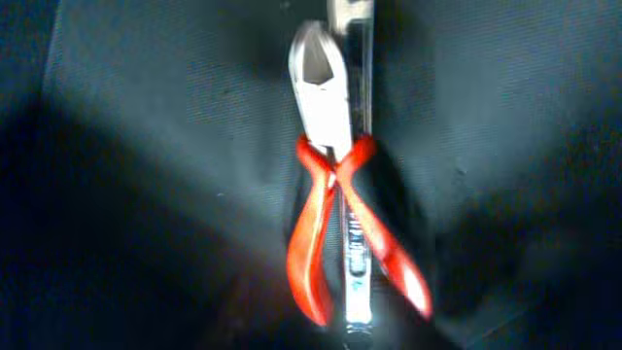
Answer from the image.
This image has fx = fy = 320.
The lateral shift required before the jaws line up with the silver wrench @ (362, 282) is 2.1 centimetres right.
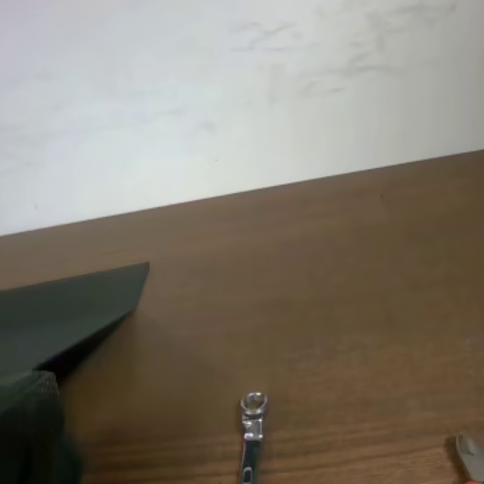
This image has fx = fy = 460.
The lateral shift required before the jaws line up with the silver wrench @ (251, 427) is 2.0 centimetres left.
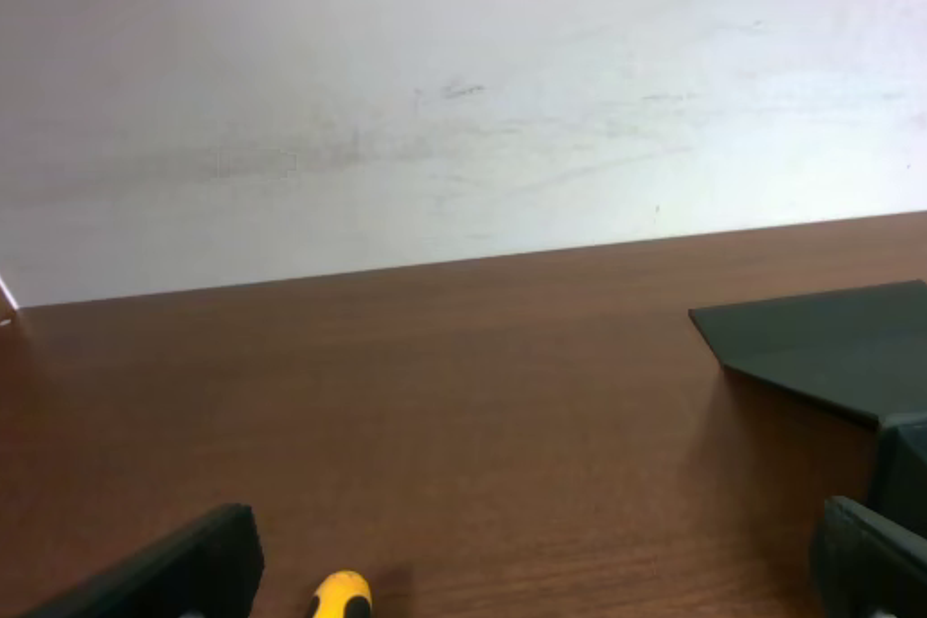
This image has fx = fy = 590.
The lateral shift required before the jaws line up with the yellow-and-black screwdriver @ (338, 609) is 8.3 centimetres left.
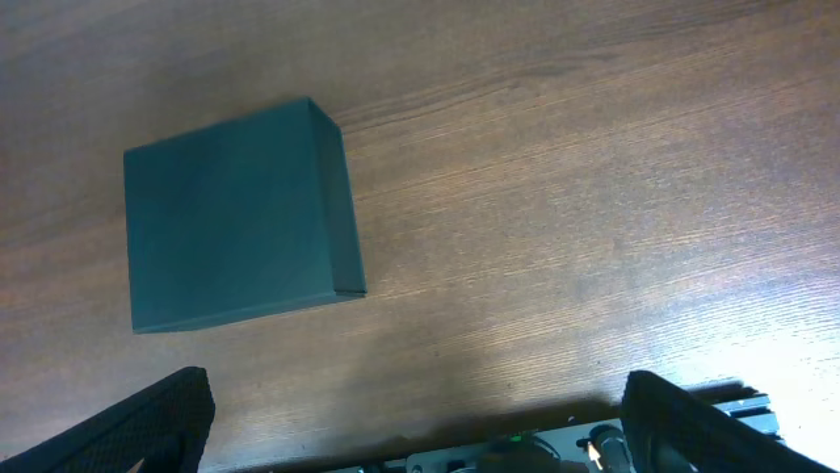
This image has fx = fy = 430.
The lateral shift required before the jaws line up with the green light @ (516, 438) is 8.4 centimetres right.
